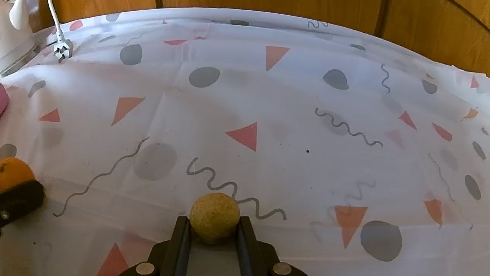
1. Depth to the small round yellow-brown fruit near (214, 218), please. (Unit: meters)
It's 0.107 m away.
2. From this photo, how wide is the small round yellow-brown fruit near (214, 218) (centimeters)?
It's about 2.6 cm across.
